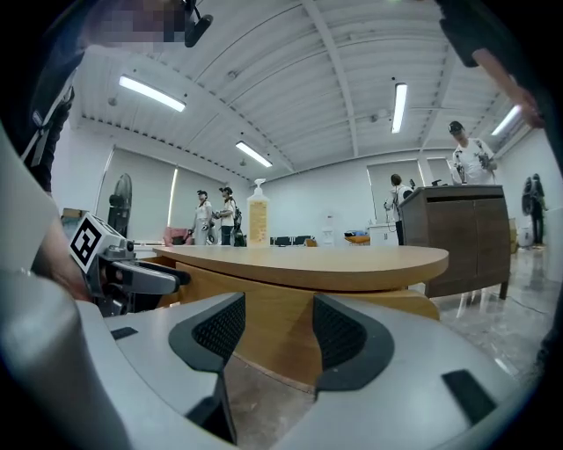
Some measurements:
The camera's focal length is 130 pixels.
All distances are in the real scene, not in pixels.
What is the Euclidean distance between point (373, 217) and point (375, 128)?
Just about 210.5 centimeters.
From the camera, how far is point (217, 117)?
Roughly 200.0 centimeters.
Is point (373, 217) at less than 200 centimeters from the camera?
No
